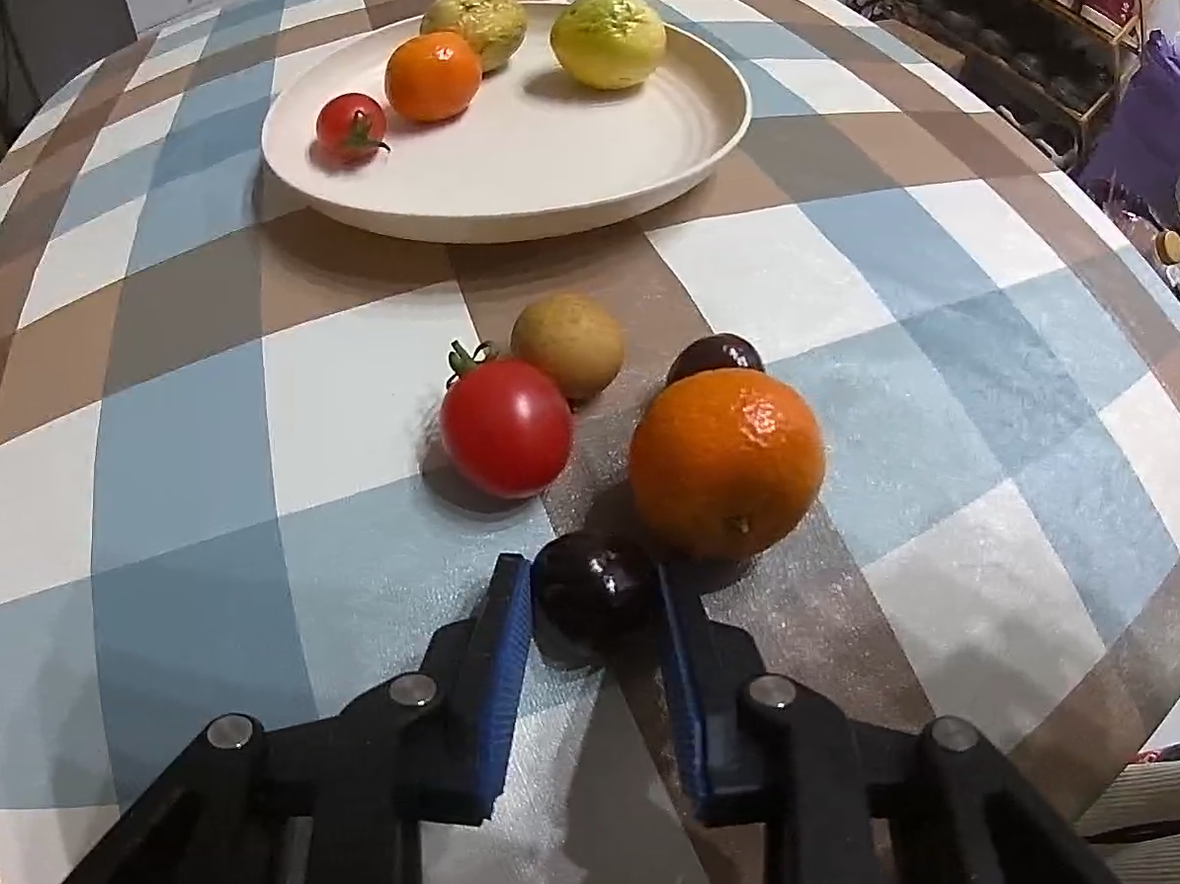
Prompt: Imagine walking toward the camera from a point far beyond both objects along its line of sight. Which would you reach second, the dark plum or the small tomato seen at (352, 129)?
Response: The dark plum

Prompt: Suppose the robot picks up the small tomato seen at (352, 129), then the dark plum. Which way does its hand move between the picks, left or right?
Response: Right

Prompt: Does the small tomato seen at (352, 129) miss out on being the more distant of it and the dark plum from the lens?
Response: No

